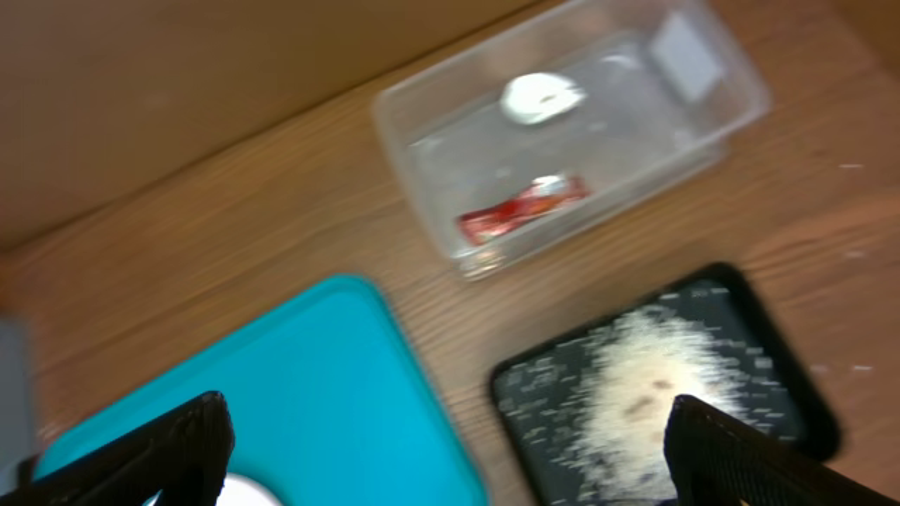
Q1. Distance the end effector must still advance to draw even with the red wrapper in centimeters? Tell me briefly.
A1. About 39.9cm.

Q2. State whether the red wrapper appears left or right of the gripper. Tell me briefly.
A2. My answer: right.

